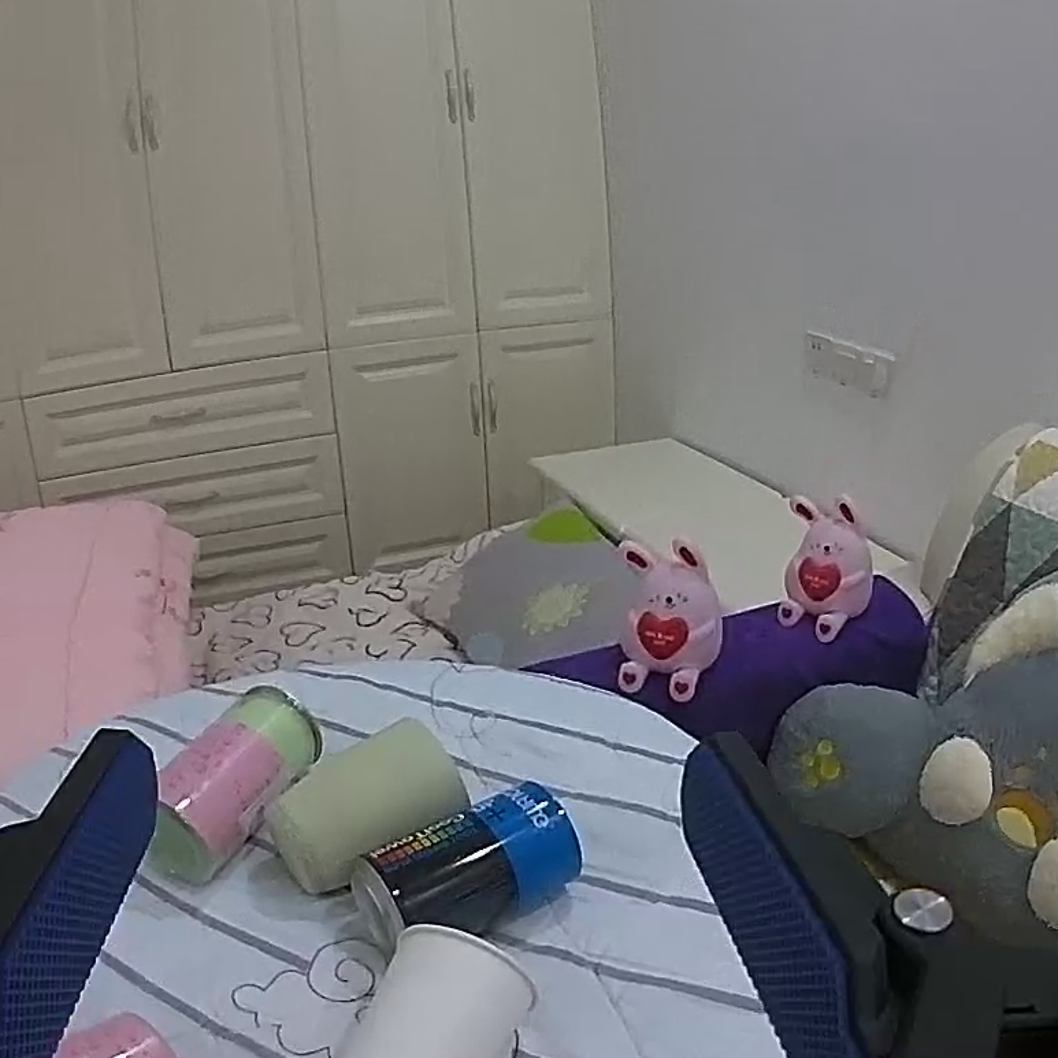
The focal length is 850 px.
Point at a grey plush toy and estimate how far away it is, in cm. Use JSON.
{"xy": [1032, 806], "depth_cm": 61.6}
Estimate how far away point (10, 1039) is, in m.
0.064
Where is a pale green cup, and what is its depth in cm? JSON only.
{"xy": [367, 800], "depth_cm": 45.5}
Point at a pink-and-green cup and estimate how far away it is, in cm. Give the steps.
Location: (230, 779)
Opposite edges: (184, 745), (259, 820)
Size in the image = √((259 - 184)² + (820 - 745)²) = 106 px
Real size ≈ 6.4 cm
Depth = focal length × real size / size in the image = 850 × 6.4 / 106 = 51.3 cm
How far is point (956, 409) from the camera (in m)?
1.116
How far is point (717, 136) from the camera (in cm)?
157.5
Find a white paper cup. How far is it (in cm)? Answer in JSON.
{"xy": [430, 1018], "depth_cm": 31.1}
